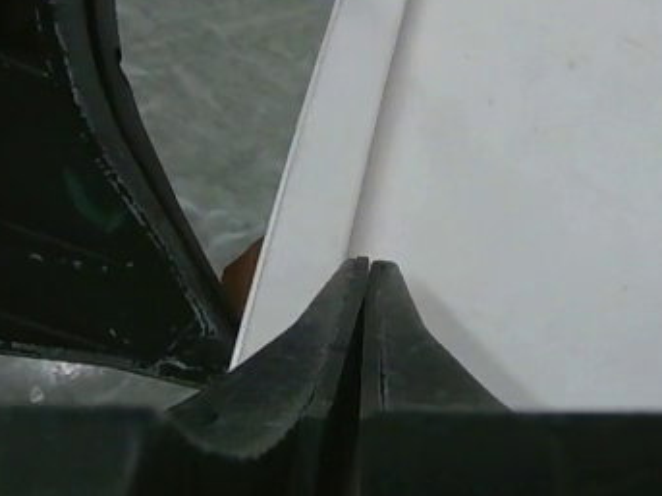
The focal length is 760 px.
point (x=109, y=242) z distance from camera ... 6.8 inches
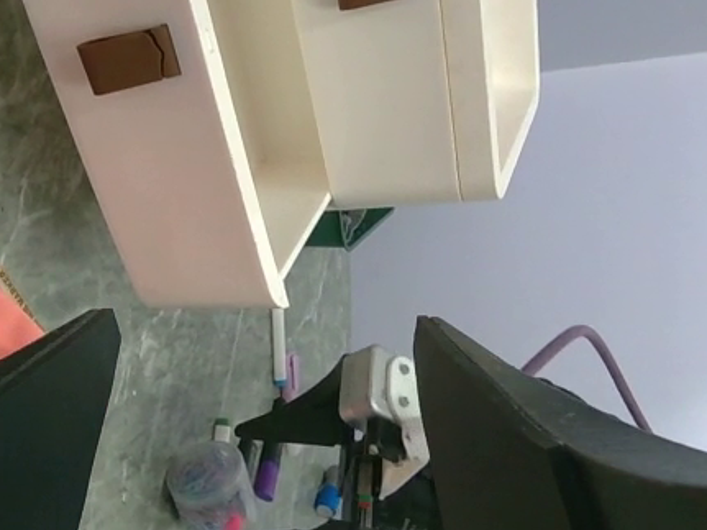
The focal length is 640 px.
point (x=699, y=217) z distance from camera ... 36.9 inches
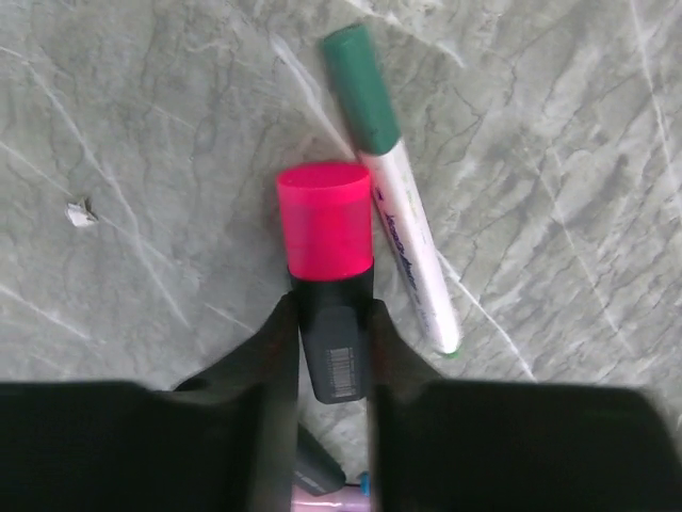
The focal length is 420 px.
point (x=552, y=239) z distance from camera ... 5.8 inches
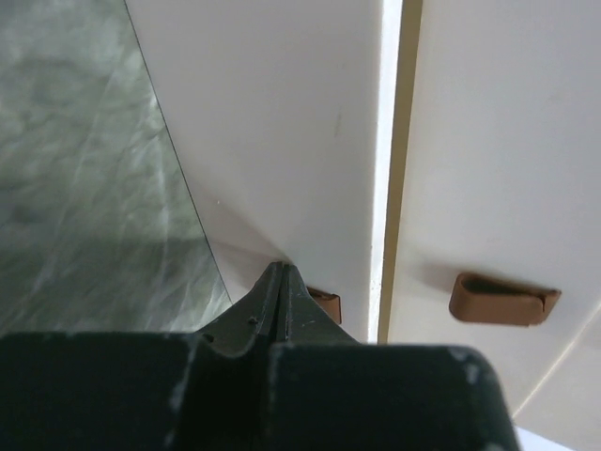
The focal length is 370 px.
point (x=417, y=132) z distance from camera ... 4.8 inches
